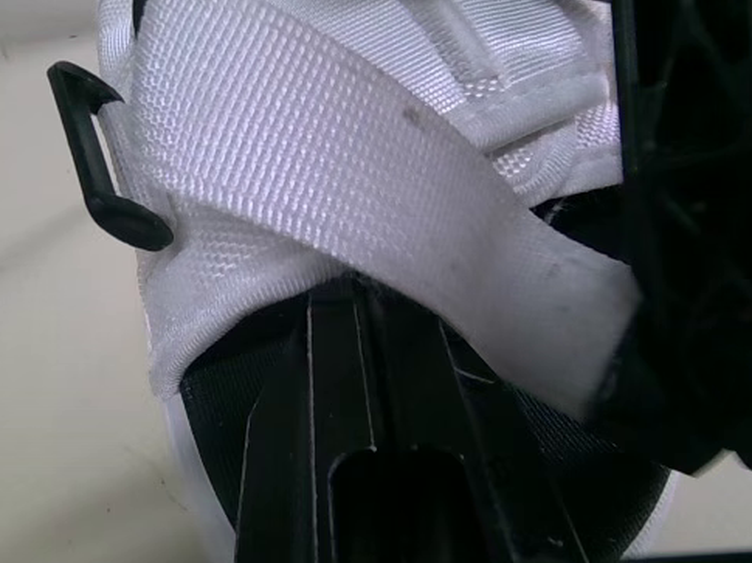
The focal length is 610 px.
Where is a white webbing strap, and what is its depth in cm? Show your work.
Pixel: (272, 129)
Edge pixels: (136, 54), (627, 323)
Size in the image = √((627 - 136)² + (323 - 54)²) = 560 px
True size ≈ 6.8 cm
Depth = focal length · true size / size in the image = 610 · 6.8 / 560 = 7.4 cm
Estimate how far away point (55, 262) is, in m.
0.145
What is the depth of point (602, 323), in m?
0.071
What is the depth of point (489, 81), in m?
0.089
